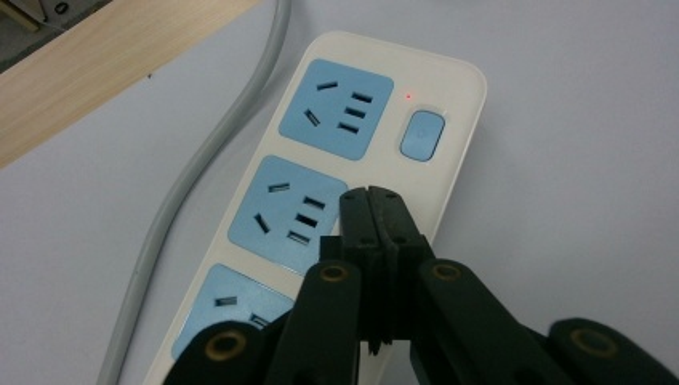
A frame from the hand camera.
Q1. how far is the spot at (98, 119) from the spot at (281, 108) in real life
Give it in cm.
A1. 12.1 centimeters

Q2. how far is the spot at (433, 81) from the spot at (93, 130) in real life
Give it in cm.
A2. 17.6 centimeters

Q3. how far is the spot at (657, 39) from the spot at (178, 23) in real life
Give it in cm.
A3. 25.6 centimeters

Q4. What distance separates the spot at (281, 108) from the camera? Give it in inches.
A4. 5.2 inches

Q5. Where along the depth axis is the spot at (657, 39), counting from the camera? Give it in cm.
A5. 14.4 centimeters

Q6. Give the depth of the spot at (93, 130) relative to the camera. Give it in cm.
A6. 18.5 centimeters

